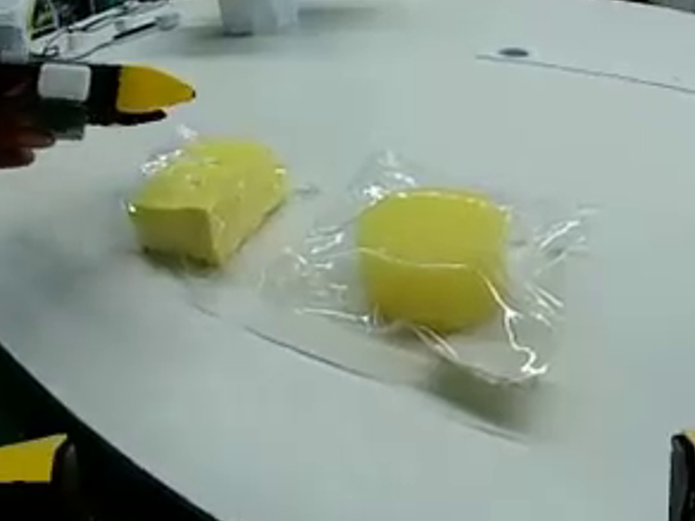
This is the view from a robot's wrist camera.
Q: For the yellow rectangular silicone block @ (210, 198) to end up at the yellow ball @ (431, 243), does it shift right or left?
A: right
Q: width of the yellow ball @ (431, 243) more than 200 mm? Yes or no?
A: no
